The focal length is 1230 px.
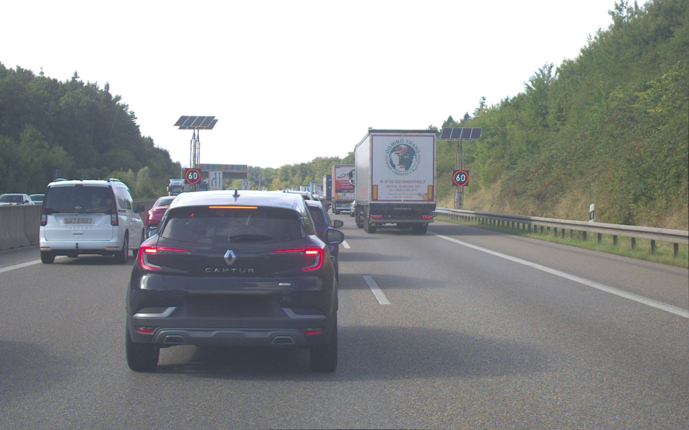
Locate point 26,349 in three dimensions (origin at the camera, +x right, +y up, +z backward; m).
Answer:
(-3.05, -1.34, -11.88)

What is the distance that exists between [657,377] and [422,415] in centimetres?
282

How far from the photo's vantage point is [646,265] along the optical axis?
2678cm

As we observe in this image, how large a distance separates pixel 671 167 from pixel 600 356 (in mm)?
33867

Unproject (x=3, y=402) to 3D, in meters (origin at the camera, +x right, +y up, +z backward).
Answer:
(-2.47, -1.40, -8.97)

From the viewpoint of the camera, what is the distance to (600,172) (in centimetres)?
5906

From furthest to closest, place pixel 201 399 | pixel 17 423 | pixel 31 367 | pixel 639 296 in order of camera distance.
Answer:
pixel 639 296 > pixel 31 367 > pixel 201 399 > pixel 17 423

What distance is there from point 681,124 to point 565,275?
30832mm

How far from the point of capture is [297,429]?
26.2ft

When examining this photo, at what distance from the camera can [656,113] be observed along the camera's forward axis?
199ft

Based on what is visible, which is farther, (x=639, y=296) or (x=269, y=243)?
(x=639, y=296)

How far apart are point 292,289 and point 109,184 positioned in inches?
656

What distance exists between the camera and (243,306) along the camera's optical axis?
9820 millimetres

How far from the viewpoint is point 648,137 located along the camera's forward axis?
2214 inches

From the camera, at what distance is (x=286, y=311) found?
32.2 feet

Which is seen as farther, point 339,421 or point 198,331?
point 198,331

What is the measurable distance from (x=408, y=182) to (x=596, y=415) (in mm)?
37707

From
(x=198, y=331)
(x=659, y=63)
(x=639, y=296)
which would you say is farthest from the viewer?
(x=659, y=63)

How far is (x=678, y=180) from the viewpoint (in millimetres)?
44201

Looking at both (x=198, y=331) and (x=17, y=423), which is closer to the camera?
(x=17, y=423)

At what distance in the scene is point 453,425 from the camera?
8114 mm

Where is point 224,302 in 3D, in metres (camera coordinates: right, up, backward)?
(-0.94, -0.73, -9.81)

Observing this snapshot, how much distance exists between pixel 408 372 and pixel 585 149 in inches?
2173
